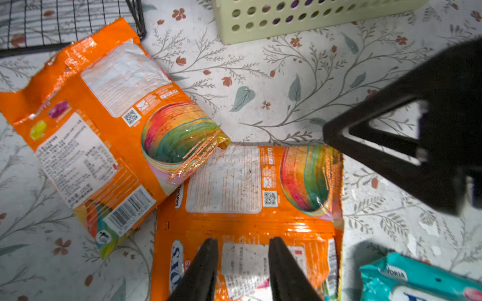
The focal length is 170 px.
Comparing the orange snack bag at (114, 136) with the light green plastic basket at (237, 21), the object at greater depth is the light green plastic basket.
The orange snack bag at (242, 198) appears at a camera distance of 0.134 metres.
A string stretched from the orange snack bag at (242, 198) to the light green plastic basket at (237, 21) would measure 0.158 metres.
